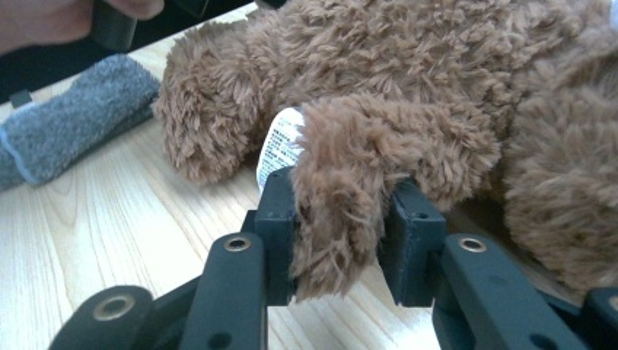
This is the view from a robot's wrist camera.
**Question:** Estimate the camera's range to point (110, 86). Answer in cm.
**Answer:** 31.9cm

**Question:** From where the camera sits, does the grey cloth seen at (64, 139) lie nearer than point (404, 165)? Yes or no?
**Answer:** no

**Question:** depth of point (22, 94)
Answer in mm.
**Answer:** 393mm

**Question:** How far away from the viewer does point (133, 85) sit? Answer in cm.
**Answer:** 31.4cm

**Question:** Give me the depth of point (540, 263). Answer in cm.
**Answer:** 12.9cm

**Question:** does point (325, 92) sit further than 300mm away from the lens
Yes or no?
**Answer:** no

